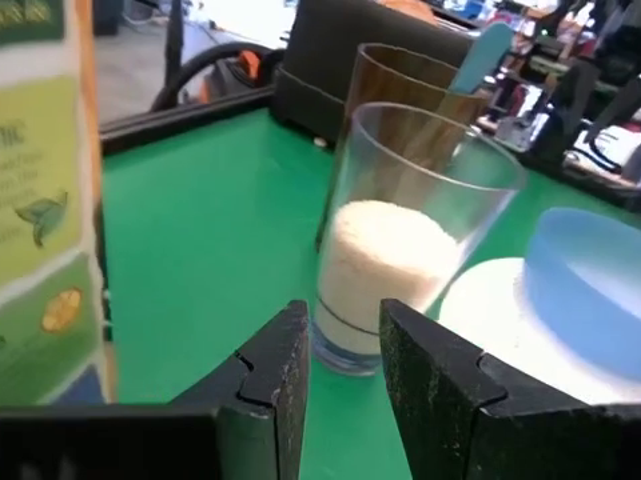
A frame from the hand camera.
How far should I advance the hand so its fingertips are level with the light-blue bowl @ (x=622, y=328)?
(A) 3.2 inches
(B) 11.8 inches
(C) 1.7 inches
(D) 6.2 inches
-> (D) 6.2 inches
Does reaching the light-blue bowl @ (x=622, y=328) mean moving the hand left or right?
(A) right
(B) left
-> (A) right
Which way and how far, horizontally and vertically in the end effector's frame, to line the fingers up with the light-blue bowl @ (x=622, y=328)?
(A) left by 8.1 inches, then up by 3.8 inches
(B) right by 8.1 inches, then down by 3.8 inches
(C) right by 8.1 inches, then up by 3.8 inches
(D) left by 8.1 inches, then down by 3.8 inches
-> (B) right by 8.1 inches, then down by 3.8 inches
